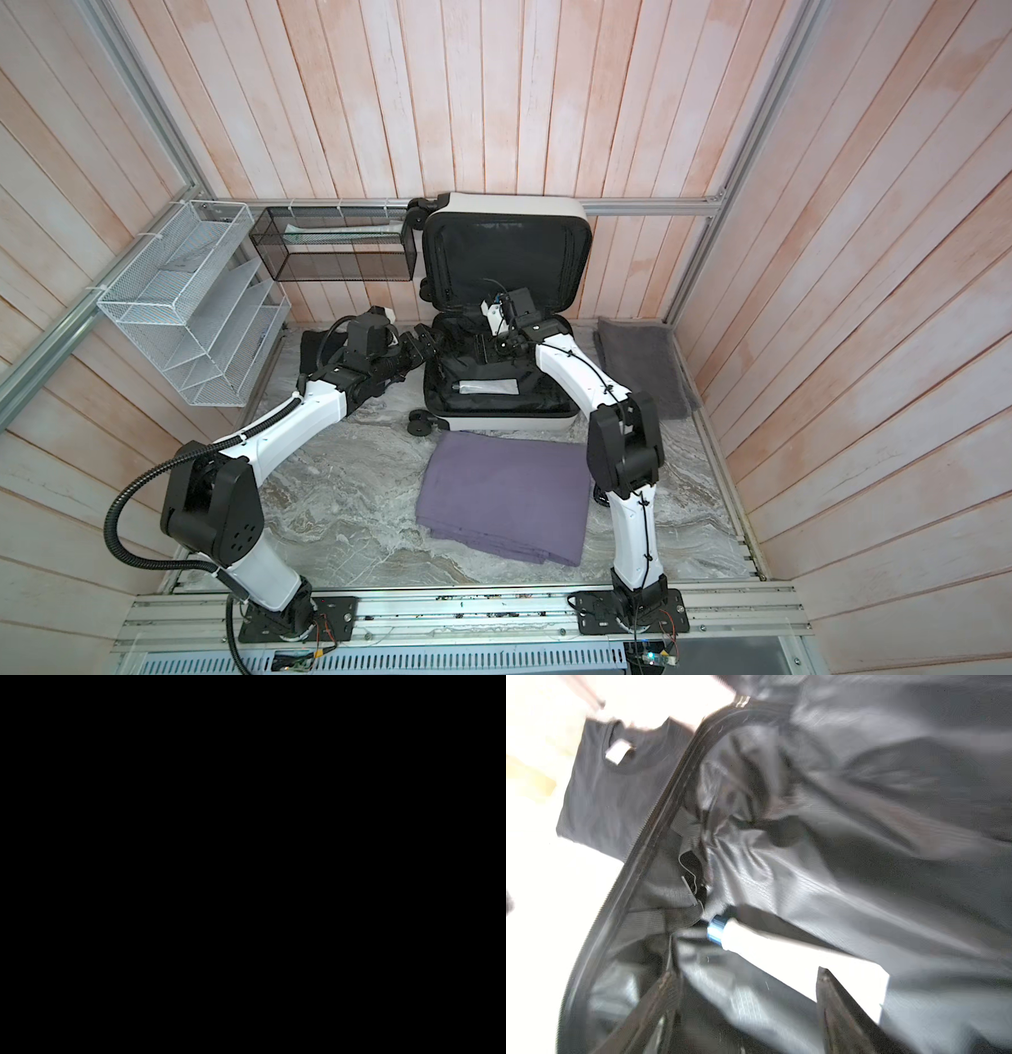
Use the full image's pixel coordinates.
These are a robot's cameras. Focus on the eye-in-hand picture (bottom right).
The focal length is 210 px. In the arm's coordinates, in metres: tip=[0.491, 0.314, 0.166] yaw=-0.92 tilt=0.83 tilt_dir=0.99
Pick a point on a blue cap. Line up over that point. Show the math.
Blue cap: pixel (717, 929)
Where the gripper would land: (784, 953)
Offset right in the image ≈ -0.066 m
Offset up in the image ≈ 0.022 m
Image right, in the arm's axes = (cos(yaw), sin(yaw)) = (cos(-0.92), sin(-0.92)) = (0.606, -0.796)
Image up, in the arm's axes = (-sin(yaw), cos(yaw)) = (0.796, 0.606)
Move = offset right × image right + offset up × image up = -0.066 × (0.606, -0.796) + 0.022 × (0.796, 0.606) = (-0.022, 0.066) m
Target = tip + move = (0.491, 0.314) + (-0.022, 0.066) = (0.469, 0.380) m
Length of the move = √((-0.022)² + 0.066²) = 0.070 m
Already lined up (within 0.02 m)? 0.070 ≥ 0.02, so no
